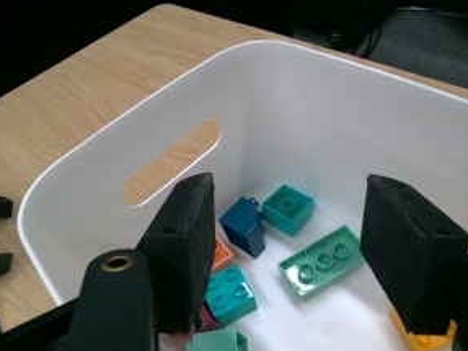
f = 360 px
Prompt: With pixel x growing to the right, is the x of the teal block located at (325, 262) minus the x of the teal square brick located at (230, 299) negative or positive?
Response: positive

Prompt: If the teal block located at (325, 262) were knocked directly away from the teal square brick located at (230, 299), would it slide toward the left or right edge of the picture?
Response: right

